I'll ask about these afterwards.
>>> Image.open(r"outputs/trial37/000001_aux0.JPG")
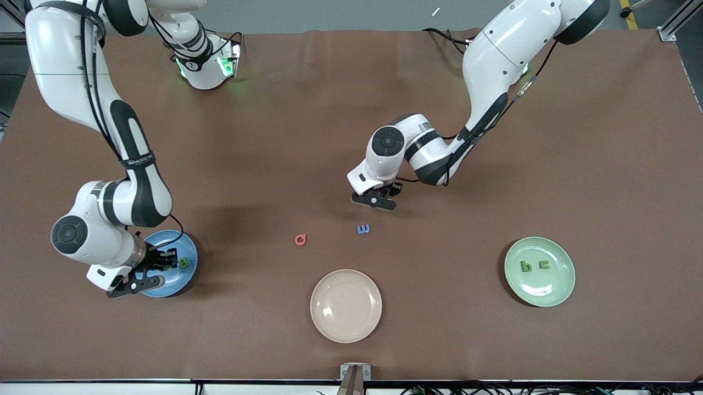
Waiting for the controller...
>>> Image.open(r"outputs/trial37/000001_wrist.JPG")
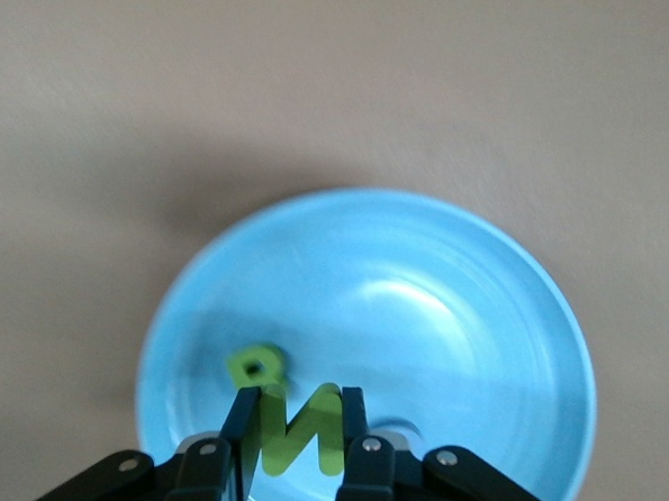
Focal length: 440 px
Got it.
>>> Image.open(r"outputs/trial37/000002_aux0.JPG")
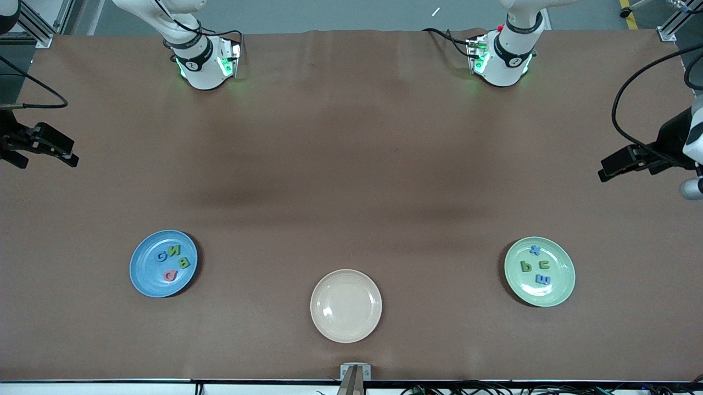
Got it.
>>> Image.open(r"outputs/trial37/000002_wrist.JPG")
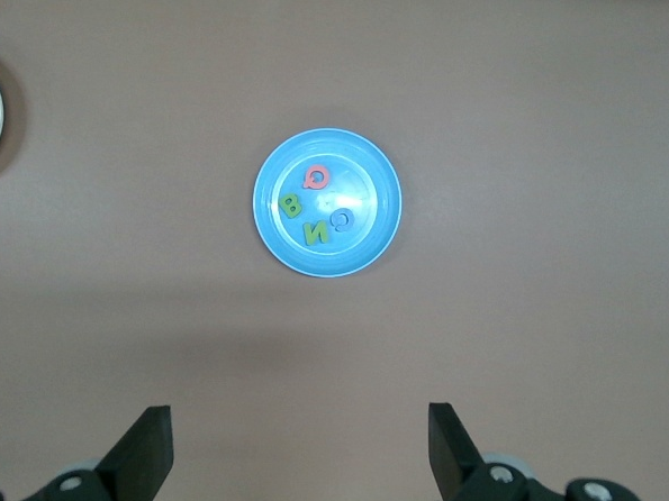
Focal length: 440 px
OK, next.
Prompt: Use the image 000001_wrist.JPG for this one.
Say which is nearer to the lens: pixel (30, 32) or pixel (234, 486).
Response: pixel (234, 486)

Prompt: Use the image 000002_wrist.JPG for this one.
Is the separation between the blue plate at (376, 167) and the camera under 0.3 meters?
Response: No.

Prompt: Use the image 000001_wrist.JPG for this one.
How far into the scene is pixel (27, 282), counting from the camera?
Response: Maybe 0.20 meters.

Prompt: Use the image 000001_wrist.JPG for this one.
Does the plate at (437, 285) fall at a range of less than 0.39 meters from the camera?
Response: Yes.

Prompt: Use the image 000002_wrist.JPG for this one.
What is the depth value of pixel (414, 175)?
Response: 0.60 meters from the camera.

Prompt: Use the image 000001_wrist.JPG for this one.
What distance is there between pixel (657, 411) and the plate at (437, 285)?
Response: Close to 0.13 meters.

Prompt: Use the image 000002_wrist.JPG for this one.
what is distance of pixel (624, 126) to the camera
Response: I'd say 0.60 meters.

